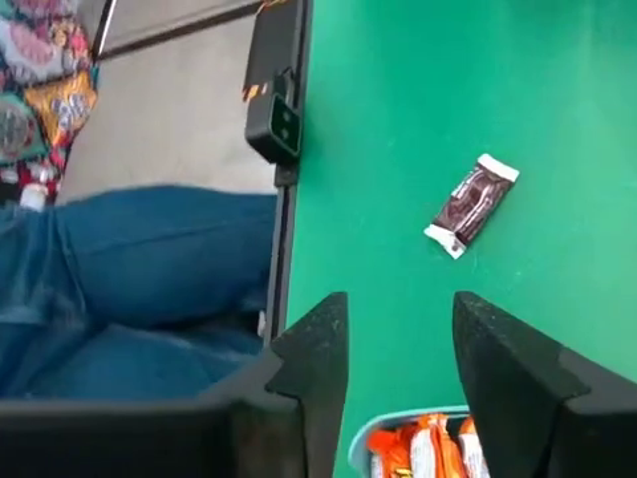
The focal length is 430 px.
the dark brown candy bar packet located at (453,230) width across	3.1 centimeters
the dark brown candy bar packet located at (453,230) overall length	7.4 centimeters
distance from the dark brown candy bar packet located at (453,230) to the orange candy packet located at (435,453)	15.0 centimeters
